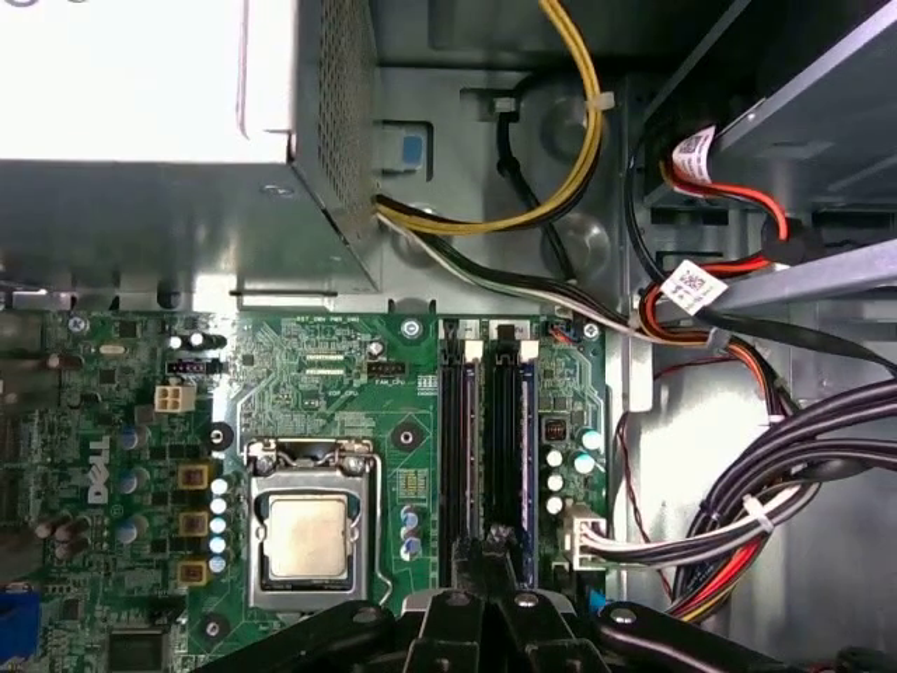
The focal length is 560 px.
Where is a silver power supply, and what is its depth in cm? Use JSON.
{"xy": [156, 126], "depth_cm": 8.2}
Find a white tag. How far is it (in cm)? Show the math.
Location: (690, 288)
Endpoints: (673, 271), (710, 303)
Apparent span = sqrt((710 - 673)**2 + (303 - 271)**2) = 49 px
True span ~ 1.4 cm
Distance = focal length * true span / apparent span = 560 * 1.4 / 49 = 16.0 cm
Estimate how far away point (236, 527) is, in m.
0.216
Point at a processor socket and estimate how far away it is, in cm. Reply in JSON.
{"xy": [310, 539], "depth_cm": 21.4}
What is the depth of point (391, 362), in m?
0.220
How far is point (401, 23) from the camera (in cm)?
20.9
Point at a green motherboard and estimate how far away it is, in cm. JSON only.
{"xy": [352, 407], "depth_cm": 22.3}
